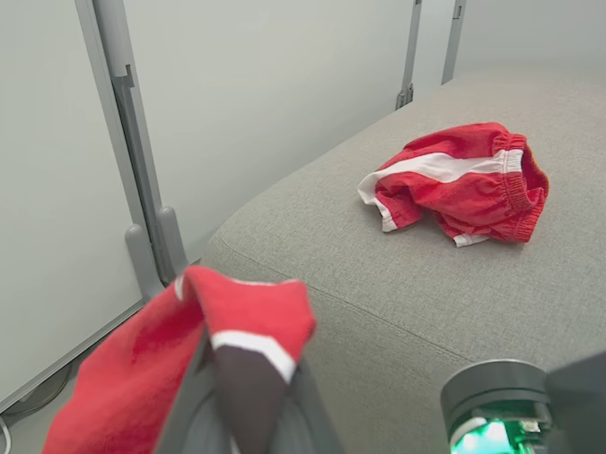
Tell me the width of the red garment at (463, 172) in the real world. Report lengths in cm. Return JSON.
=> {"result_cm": 12.6}
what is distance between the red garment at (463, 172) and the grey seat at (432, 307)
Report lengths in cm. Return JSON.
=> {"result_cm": 15.0}
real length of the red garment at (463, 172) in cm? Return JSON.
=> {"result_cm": 20.7}
